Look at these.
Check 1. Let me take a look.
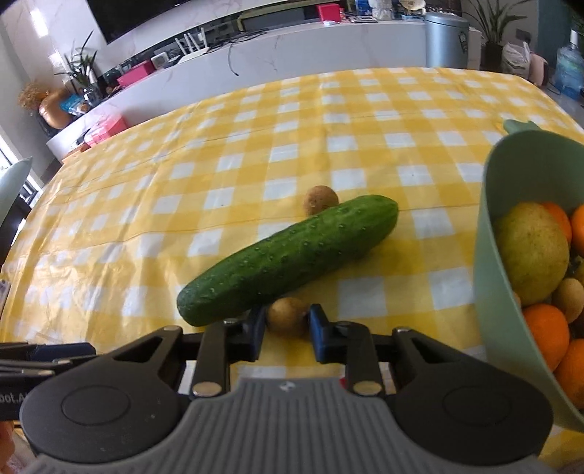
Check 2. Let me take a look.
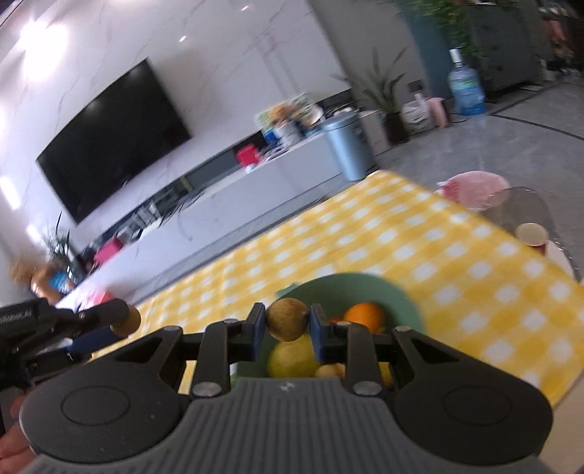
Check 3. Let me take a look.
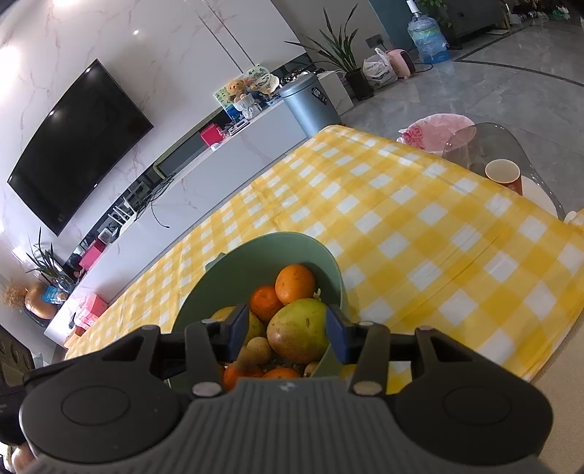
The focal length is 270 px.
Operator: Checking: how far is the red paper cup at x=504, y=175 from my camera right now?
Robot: 41.0 cm.
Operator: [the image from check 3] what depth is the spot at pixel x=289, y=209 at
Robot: 46.1 cm.
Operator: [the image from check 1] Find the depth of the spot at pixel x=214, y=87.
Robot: 143.1 cm.
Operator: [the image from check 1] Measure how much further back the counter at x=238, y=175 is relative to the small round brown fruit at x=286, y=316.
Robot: 14.4 cm.
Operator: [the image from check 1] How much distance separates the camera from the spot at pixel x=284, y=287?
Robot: 16.1 cm.
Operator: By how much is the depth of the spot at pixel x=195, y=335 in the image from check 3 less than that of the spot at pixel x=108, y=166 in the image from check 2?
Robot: 152.9 cm.
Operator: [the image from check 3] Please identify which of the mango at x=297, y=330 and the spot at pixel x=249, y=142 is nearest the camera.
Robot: The mango at x=297, y=330.
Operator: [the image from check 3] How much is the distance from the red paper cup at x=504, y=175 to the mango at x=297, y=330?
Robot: 51.1 cm.
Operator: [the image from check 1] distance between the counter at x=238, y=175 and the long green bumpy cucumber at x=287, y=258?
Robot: 15.1 cm.
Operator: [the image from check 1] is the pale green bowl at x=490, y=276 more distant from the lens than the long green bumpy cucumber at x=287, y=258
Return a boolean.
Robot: False
